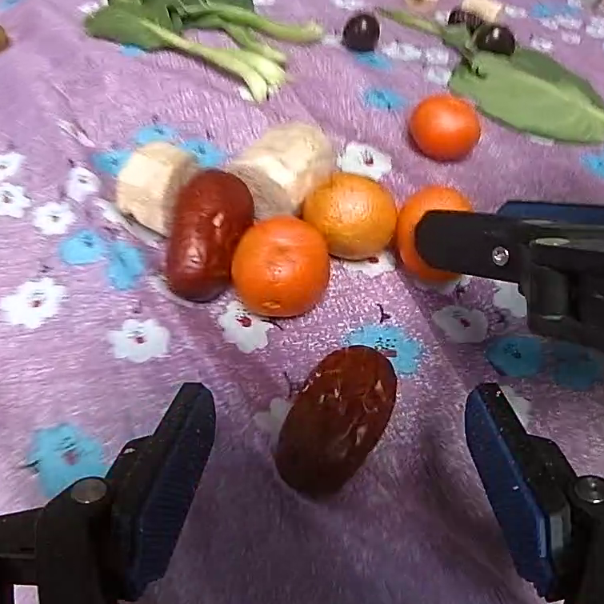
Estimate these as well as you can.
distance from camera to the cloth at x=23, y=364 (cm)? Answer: 13.9
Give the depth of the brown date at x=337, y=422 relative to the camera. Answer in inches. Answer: 4.8
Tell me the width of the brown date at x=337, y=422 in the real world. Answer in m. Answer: 0.026
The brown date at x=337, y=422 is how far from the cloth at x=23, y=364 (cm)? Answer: 10.8
